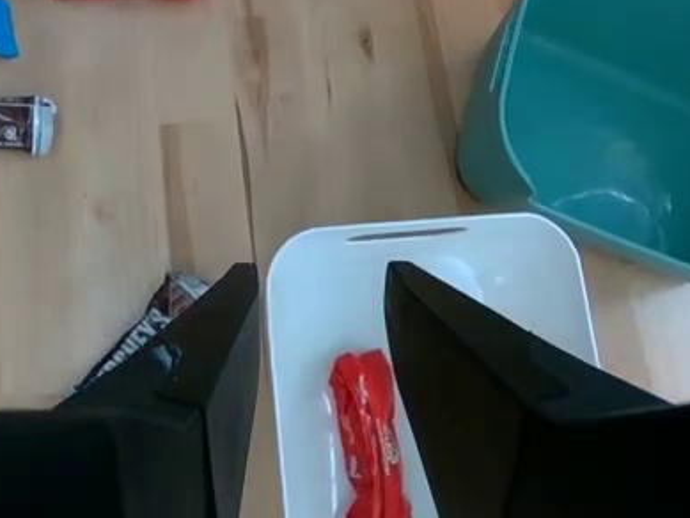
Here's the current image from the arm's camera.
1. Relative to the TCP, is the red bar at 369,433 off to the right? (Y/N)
Y
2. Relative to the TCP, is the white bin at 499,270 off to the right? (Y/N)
Y
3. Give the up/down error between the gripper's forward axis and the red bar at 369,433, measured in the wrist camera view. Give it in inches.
down by 5.9 in
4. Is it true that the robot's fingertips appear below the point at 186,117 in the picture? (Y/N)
Y
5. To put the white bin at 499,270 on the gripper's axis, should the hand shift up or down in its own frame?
down
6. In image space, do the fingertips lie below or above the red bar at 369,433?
above
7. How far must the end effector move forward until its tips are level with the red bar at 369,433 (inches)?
4.9 in
